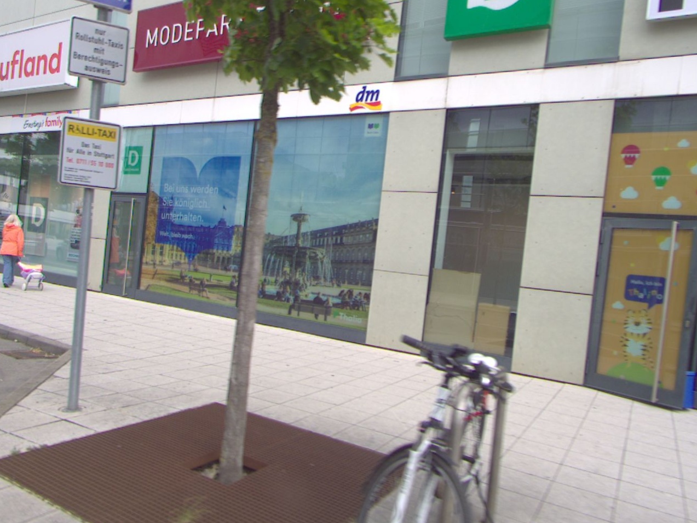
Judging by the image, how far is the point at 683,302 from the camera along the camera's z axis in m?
6.40

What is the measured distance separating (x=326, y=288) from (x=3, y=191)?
529 inches

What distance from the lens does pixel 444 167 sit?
27.3 feet

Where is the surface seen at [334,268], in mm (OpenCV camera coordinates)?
(-234, 118, 9120)

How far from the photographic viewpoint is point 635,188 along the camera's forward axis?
275 inches

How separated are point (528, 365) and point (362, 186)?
3.74m

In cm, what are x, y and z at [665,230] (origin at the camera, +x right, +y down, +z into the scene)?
(379, -35, 658)

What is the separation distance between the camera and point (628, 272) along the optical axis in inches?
271

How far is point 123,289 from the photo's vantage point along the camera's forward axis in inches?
464

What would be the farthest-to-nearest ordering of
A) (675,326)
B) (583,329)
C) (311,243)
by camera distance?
(311,243), (583,329), (675,326)

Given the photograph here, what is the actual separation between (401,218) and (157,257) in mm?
5750

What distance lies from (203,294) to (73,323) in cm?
268

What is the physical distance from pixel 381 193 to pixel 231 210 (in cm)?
323

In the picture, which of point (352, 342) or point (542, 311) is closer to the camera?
point (542, 311)

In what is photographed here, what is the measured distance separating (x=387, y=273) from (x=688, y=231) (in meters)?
4.01

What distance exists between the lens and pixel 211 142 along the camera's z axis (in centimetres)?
1076

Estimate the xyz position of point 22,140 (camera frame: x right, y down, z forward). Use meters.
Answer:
(-8.84, -3.15, 14.52)

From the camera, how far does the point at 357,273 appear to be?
353 inches

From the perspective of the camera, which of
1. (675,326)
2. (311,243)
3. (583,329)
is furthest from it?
(311,243)

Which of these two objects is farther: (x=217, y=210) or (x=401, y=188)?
(x=217, y=210)

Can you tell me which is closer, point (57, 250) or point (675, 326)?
point (675, 326)

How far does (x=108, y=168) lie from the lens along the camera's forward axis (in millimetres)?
4149

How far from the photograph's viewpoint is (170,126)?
451 inches
